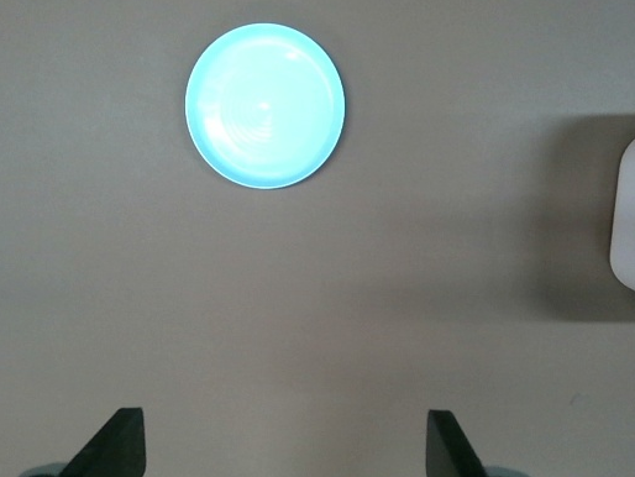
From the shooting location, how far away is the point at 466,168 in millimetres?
587

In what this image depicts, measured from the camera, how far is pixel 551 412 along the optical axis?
632 mm

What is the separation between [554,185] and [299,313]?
353 mm

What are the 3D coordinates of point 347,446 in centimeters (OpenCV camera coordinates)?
(4.1, 28.4, 64.2)

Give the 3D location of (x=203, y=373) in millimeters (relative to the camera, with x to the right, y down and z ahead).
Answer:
(-152, 180, 628)

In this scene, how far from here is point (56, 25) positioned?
56.6cm

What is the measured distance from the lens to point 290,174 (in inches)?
22.85

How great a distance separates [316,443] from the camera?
641 millimetres

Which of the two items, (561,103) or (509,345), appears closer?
(561,103)

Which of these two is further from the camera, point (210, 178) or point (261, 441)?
point (261, 441)

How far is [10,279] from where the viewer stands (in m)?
0.612

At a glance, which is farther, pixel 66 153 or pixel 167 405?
pixel 167 405

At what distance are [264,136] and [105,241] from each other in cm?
24.2

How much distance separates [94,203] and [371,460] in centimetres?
49.8

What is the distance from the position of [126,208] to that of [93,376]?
23.3cm

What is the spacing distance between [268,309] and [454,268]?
241 millimetres

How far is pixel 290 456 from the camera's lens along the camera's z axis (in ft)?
2.116

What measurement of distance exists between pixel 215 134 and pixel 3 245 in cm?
31.2

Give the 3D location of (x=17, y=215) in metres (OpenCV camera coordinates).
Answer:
(-0.378, -0.029, 0.599)

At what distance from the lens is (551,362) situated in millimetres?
622

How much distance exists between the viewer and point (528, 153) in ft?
1.914
